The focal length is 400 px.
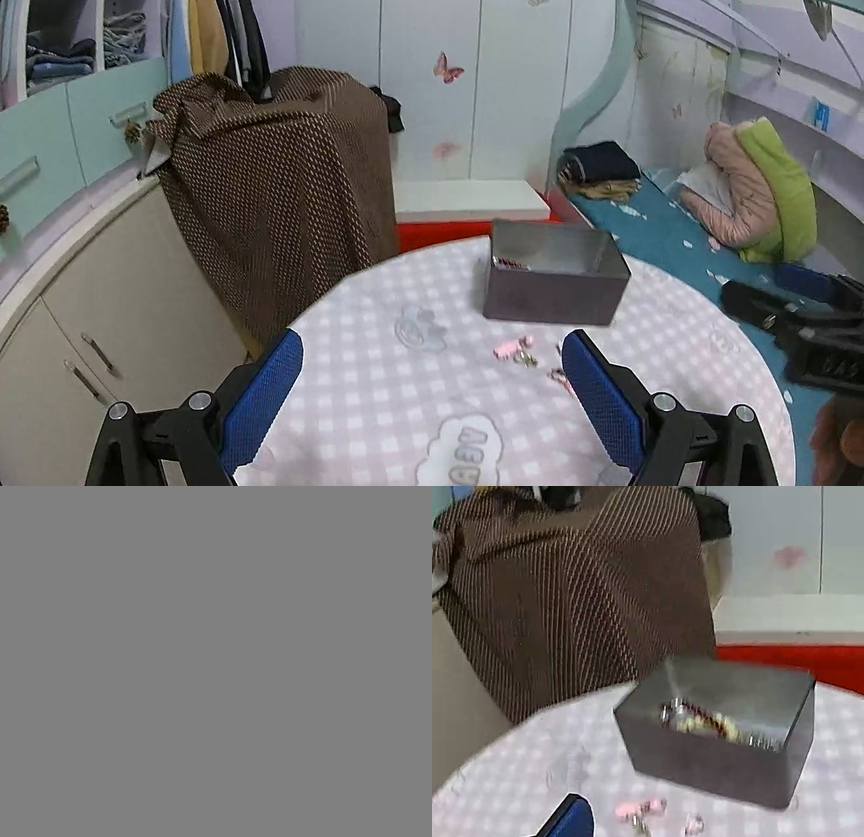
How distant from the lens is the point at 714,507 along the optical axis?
3.749 ft

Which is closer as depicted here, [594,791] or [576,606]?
[594,791]

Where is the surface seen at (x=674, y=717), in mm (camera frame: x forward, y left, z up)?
(381, -25, -54)

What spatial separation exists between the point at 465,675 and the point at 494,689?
0.094m

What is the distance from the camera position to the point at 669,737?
29.1 cm

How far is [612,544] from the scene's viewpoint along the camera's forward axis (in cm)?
74.6

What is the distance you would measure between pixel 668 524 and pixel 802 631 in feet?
1.677

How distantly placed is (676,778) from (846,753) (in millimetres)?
146

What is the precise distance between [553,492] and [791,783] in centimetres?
121.9

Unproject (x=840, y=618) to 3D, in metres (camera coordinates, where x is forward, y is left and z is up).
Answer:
(1.117, -0.586, 0.141)

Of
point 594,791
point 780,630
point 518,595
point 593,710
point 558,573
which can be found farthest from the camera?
point 780,630

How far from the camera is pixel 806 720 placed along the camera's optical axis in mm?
284

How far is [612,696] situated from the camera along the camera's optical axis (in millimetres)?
458

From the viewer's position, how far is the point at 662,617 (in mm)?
907

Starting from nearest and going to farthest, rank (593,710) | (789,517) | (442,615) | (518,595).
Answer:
(593,710)
(518,595)
(442,615)
(789,517)

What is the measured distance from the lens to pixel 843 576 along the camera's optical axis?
1.250 m

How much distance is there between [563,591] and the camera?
75.3 centimetres

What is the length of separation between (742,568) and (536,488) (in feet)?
2.518

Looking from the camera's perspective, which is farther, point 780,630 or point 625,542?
point 780,630

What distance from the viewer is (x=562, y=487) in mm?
1224

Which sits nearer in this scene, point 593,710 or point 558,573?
point 593,710

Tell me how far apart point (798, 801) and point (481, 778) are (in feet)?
1.036

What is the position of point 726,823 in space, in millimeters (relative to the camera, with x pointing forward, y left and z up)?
(277, -55, -121)
